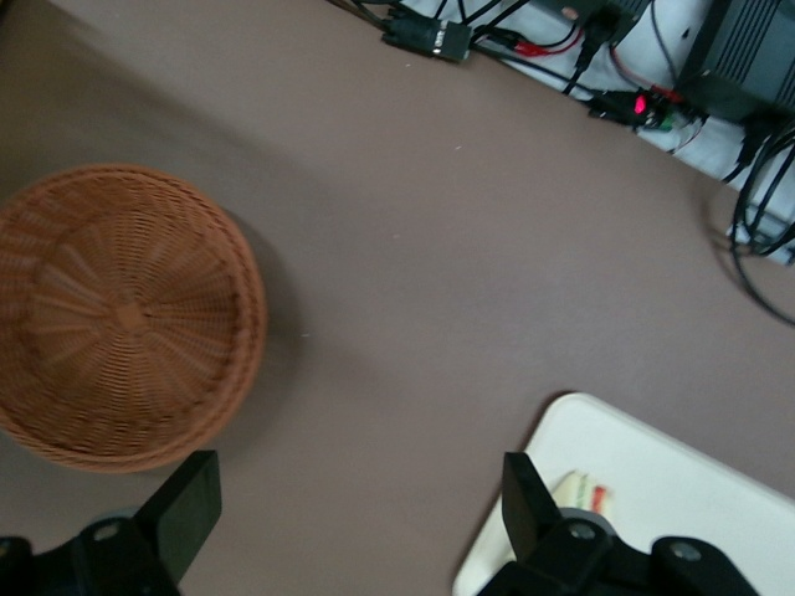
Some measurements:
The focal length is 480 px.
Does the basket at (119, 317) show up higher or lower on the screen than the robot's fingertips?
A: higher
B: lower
A: higher

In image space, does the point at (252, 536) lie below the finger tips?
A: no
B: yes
B: yes

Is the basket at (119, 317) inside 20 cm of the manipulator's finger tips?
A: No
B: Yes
A: No

